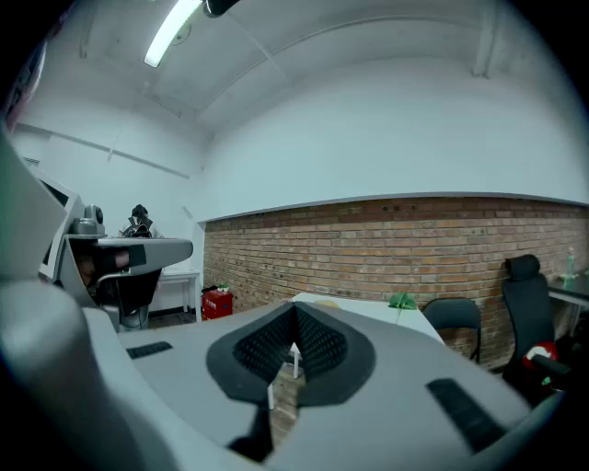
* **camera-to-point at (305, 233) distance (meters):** 1.1
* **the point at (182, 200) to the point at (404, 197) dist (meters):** 2.6
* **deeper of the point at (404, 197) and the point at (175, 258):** point at (404, 197)
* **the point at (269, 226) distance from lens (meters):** 1.3
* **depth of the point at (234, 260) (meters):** 1.5
